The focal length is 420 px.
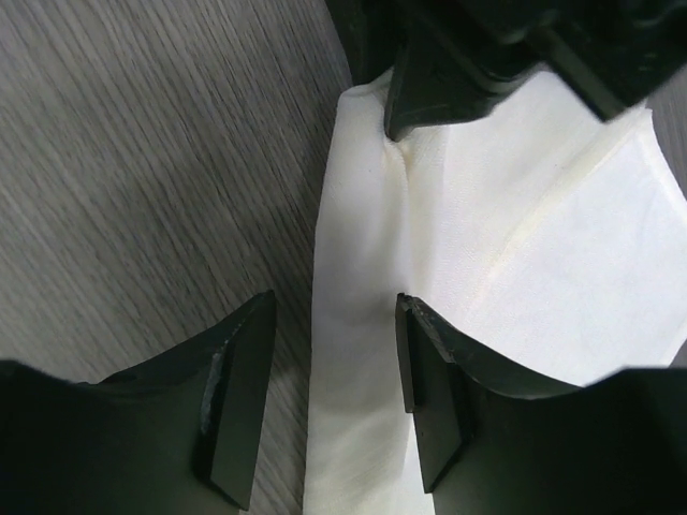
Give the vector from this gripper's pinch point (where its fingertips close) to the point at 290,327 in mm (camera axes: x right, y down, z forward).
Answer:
(-18, 9, 13)

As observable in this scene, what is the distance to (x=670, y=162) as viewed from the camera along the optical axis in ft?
0.823

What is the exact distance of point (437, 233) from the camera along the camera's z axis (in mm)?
183

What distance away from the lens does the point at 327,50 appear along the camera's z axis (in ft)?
0.516

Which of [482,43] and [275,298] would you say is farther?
[275,298]

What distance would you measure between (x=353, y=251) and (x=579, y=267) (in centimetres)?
13.8

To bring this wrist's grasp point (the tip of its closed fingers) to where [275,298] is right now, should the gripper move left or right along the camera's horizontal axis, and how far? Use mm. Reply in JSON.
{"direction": "left", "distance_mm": 21}

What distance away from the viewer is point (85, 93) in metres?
0.127

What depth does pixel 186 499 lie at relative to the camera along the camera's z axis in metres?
0.074

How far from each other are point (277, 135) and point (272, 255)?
0.044 metres

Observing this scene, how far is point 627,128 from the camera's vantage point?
22.3 centimetres

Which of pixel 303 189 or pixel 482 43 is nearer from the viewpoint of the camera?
pixel 482 43

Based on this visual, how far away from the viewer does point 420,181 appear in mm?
176

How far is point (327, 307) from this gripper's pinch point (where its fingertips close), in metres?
0.018

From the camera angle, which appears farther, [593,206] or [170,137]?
[593,206]

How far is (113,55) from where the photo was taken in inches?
5.07

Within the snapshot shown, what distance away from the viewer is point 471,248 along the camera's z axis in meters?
0.193

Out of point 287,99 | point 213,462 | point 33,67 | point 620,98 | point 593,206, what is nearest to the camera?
point 620,98

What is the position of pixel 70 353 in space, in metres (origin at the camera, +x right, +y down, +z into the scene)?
(-0.088, 0.031, 0.133)

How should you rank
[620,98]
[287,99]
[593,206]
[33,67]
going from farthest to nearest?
[593,206], [287,99], [33,67], [620,98]

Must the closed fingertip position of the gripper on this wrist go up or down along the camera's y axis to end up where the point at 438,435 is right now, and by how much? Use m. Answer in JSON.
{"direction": "down", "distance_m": 0.021}

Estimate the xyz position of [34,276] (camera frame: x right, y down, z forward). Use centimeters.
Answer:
(-9.4, 0.6, 12.7)

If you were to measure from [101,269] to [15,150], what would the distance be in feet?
0.136

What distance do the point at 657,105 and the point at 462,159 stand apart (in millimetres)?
146

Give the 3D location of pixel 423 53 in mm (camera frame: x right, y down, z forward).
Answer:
(15, -39, 80)

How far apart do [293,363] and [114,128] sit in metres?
0.103

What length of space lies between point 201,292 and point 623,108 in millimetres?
131
